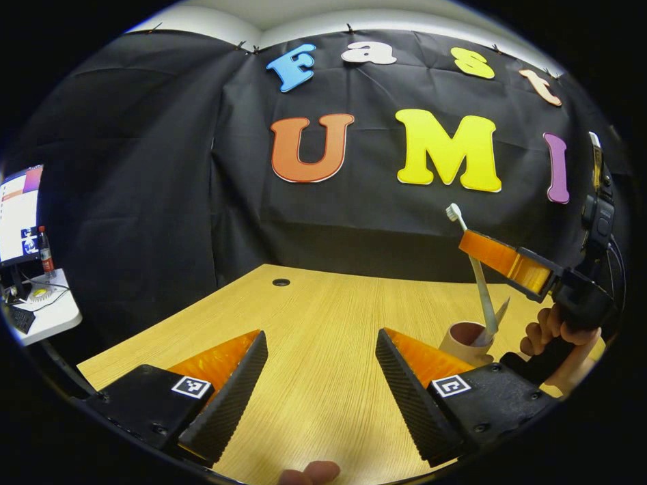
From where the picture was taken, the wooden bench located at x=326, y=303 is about 50.4 centimeters away.
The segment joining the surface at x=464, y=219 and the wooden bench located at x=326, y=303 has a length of 49.7 centimeters.
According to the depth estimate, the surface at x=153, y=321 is 54.9 centimeters from the camera.
